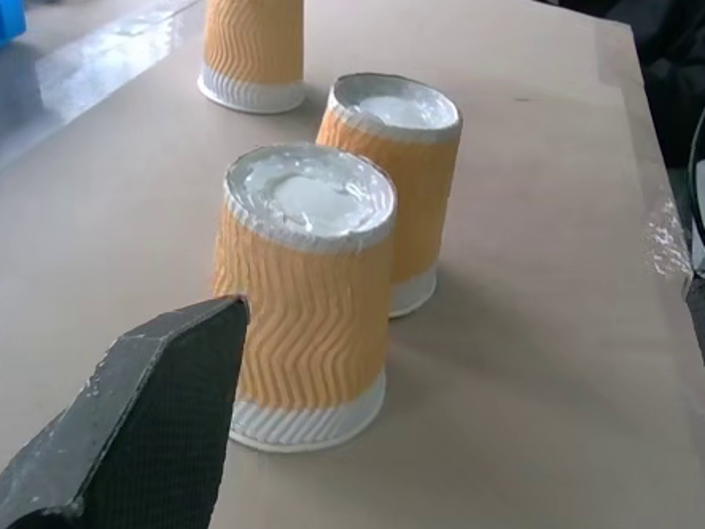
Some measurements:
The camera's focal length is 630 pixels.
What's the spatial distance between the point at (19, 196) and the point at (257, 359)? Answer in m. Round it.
0.18 m.
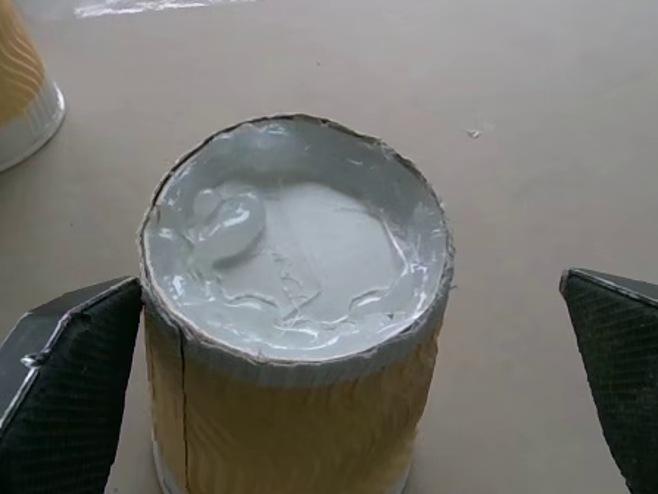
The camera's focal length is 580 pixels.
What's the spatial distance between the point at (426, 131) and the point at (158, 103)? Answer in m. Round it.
0.11 m.
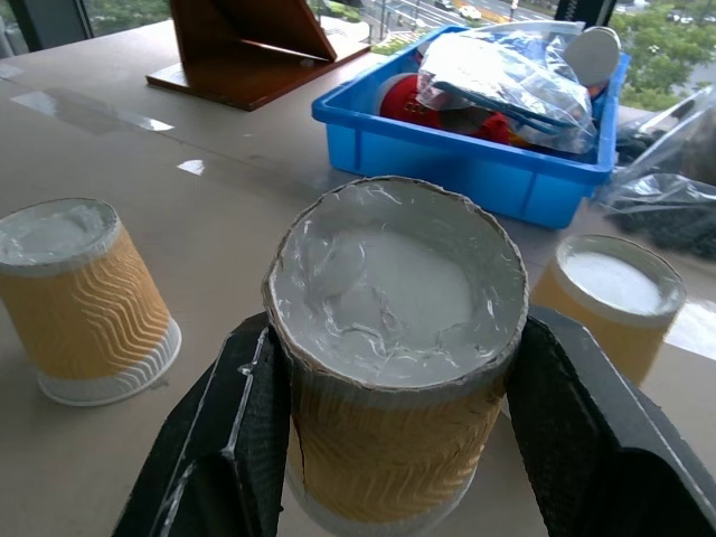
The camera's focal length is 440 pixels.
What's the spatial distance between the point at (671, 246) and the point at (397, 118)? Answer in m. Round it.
0.25 m.
